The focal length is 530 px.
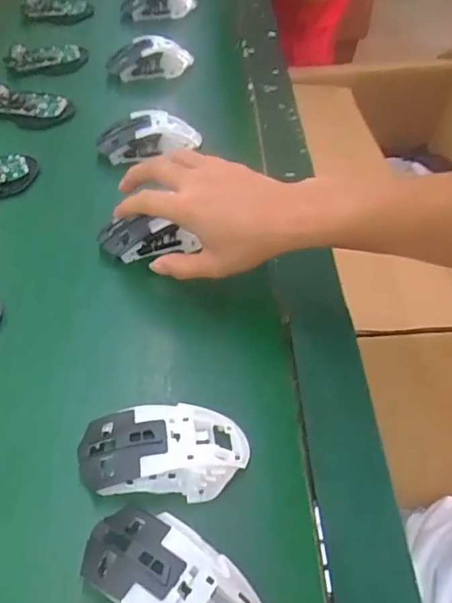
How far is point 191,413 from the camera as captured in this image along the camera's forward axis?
36.7 centimetres

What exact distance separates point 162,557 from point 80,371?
0.270m

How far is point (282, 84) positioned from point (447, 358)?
0.411m

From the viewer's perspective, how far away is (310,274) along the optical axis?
49.9 cm

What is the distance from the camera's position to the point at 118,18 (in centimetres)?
84.2

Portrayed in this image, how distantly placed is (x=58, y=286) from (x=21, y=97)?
253mm

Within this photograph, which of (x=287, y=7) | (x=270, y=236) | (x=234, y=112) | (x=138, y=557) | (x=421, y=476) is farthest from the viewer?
(x=287, y=7)

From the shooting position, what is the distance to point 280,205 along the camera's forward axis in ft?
1.338

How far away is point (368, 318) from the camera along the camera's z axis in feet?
2.098

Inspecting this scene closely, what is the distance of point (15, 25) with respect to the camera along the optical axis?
0.833 metres

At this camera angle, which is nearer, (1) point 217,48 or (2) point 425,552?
(2) point 425,552

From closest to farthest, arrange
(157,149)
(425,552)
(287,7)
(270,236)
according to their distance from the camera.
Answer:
(270,236) → (425,552) → (157,149) → (287,7)

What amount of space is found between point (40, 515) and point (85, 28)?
72.8 cm

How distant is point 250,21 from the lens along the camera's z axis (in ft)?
2.828

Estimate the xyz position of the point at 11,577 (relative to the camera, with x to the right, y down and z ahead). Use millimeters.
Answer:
(-164, 212, 361)

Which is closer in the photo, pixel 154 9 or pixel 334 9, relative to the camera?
pixel 154 9

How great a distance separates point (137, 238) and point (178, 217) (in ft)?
0.249

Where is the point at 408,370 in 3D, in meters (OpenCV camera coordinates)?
(0.164, 0.069, 0.534)

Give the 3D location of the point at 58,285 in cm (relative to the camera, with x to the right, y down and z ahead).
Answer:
(-21.1, -1.7, 63.1)

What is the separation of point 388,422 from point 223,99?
0.496 metres

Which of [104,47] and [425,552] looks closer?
[425,552]

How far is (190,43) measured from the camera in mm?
798

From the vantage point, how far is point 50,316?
2.042ft
